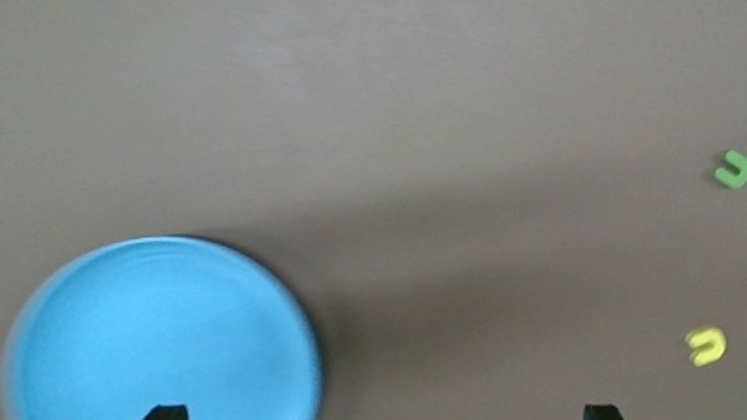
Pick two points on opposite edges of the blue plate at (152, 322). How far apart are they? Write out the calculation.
Physical span ≈ 20.3 cm
Edges: (13, 328), (315, 417)
Span in the image = √((315 − 13)² + (417 − 328)²) = 315 px
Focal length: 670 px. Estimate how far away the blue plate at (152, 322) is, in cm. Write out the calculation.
Depth = focal length × physical span / span in the image = 670 × 20.3 / 315 = 43.2 cm
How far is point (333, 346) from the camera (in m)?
0.471
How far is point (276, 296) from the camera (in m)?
0.445
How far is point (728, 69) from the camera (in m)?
0.477
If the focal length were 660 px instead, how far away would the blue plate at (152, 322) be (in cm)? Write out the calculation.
Depth = focal length × physical span / span in the image = 660 × 20.3 / 315 = 42.5 cm
